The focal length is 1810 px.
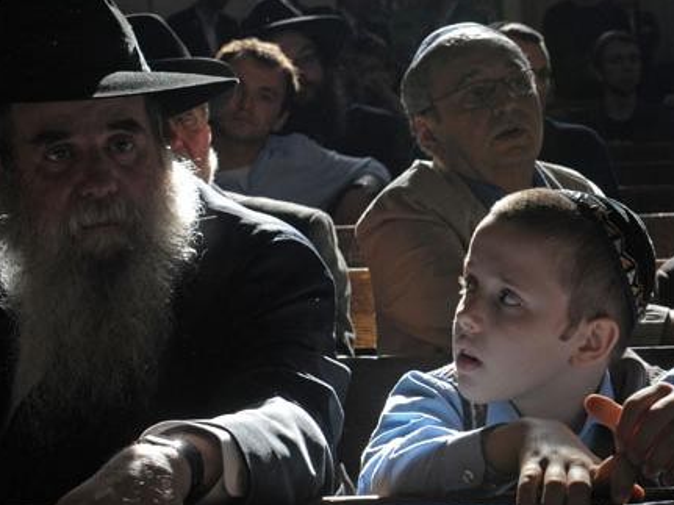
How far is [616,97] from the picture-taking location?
39.8 feet

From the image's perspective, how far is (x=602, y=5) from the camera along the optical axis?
13.9m

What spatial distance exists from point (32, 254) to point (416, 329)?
1.47 m

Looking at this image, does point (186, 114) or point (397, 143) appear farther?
point (397, 143)

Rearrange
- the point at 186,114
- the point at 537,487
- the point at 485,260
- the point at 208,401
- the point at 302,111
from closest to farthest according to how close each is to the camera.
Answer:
the point at 537,487
the point at 485,260
the point at 208,401
the point at 186,114
the point at 302,111

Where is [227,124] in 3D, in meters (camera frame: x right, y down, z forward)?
(-0.41, -0.48, 6.82)

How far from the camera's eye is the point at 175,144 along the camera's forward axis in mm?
3782

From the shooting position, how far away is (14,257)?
3.45 m

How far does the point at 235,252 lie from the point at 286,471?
0.75 meters

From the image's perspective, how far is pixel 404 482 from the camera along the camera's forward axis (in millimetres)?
2603

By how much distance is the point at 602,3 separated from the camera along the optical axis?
549 inches

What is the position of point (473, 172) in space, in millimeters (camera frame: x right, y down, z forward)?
(375, -220, 4980)

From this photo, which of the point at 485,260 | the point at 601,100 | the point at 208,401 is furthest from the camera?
the point at 601,100

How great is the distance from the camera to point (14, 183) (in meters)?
3.49

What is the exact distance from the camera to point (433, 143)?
5082mm

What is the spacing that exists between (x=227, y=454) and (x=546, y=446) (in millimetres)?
448

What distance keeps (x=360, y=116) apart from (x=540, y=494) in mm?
7141

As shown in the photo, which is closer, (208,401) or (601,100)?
(208,401)

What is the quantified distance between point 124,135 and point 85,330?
1.21 feet

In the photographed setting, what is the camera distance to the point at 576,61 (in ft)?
46.6

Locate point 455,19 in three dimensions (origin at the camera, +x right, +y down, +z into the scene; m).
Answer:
(1.04, -2.05, 15.89)

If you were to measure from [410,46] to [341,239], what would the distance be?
843 cm

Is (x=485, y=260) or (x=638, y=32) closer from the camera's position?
(x=485, y=260)
